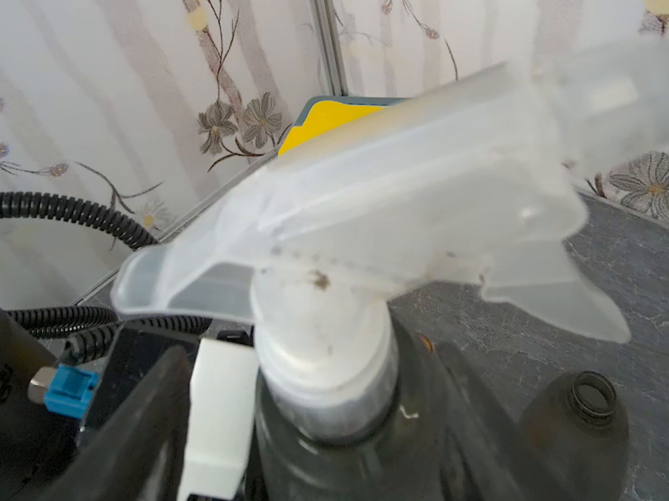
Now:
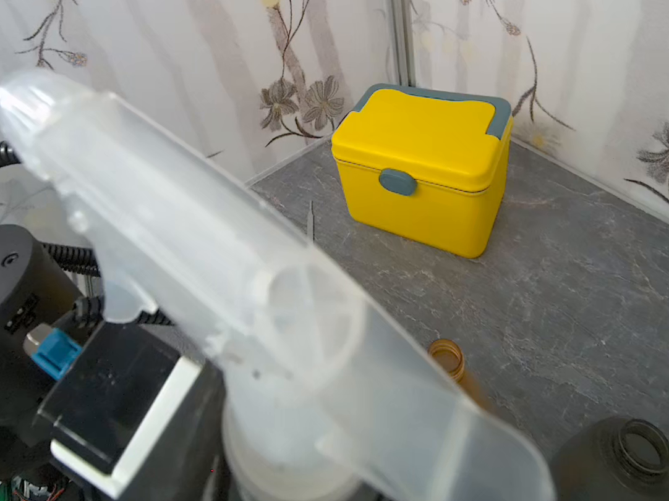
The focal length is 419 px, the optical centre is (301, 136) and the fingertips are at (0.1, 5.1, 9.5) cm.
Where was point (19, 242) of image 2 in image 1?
out of view
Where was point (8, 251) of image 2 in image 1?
out of view
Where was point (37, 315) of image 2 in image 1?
[13, 387]
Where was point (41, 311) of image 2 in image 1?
[17, 382]
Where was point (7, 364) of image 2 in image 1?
out of view
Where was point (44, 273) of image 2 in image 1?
[14, 342]
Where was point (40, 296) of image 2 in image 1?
[13, 367]
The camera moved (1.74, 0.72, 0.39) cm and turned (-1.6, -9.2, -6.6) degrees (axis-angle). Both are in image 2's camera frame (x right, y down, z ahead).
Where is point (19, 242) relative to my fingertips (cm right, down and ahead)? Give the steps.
Same point in image 1: out of view, so can't triangulate
Estimated depth ≈ 17.6 cm
Right of the camera ≈ -11.9 cm
Down from the camera ≈ 4.2 cm
Offset = (right, down, depth) - fingertips = (-11.9, 4.2, 17.6) - (0.1, 5.1, 9.5) = (-12.0, -0.9, 8.1) cm
Would the fingertips close on that exact spot? no
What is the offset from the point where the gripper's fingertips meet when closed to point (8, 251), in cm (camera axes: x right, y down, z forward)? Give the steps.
Same point in image 1: out of view, so can't triangulate
Estimated depth ≈ 17.2 cm
Right of the camera ≈ -12.1 cm
Down from the camera ≈ 4.4 cm
Offset = (right, down, depth) - fingertips = (-12.1, 4.4, 17.2) - (0.1, 5.1, 9.5) = (-12.2, -0.7, 7.7) cm
Would the fingertips close on that exact spot? no
